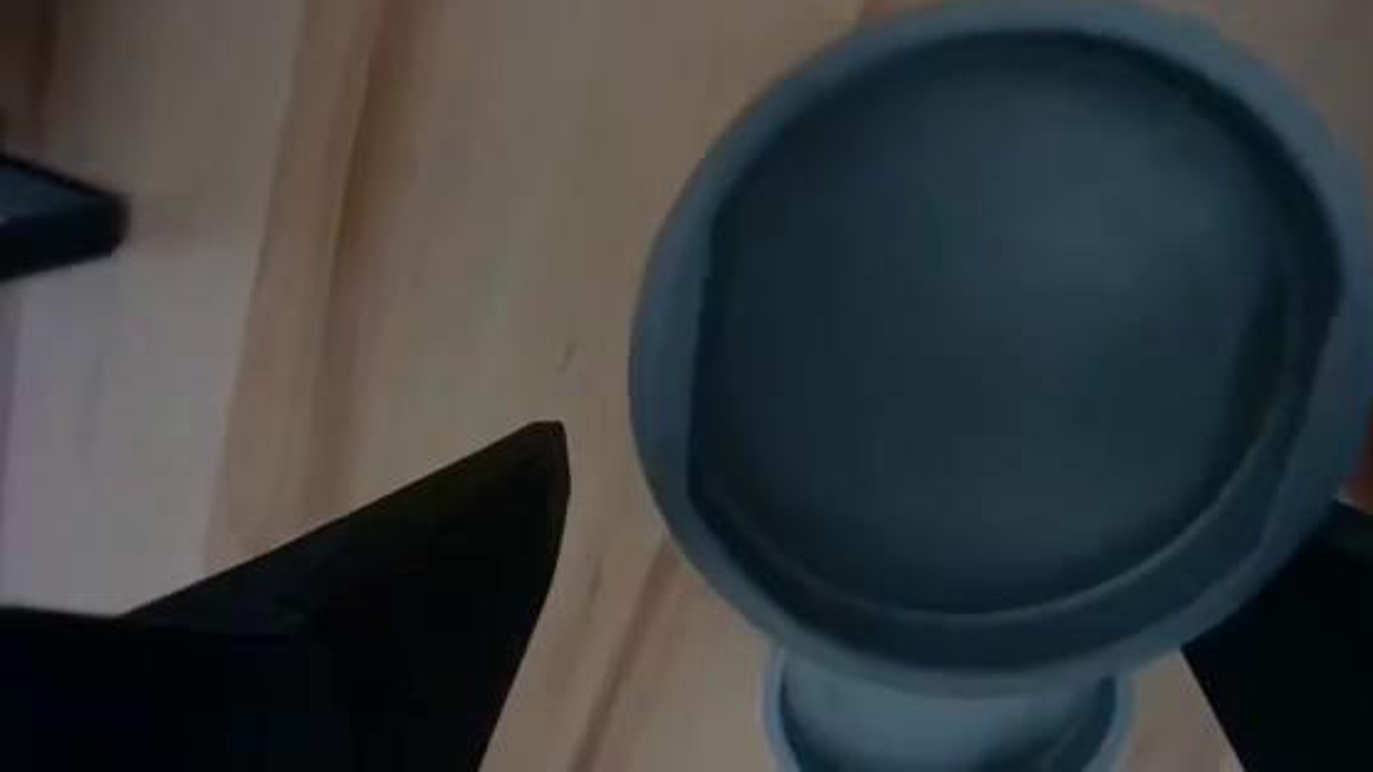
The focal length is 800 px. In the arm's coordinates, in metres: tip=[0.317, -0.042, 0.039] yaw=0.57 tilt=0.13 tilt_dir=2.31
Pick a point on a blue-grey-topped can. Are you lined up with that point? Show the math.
Blue-grey-topped can: pixel (1008, 327)
Where the gripper would land: (864, 474)
Gap right in the picture ≈ 0.013 m
Gap up in the picture ≈ 0.025 m
Picture right, in the arm's axes = (cos(yaw), sin(yaw)) = (cos(0.57), sin(0.57)) = (0.842, 0.540)
Picture up, in the arm's axes = (-sin(yaw), cos(yaw)) = (-0.540, 0.842)
Move = gap right × picture right + gap up × picture up = 0.013 × (0.842, 0.540) + 0.025 × (-0.540, 0.842) = (-0.003, 0.028) m
Goal = tip + move = (0.317, -0.042) + (-0.003, 0.028) = (0.314, -0.014) m
Length of the move = √((-0.003)² + 0.028²) = 0.028 m
Lined up (within 0.02 m)? 0.028 ≥ 0.02, so no
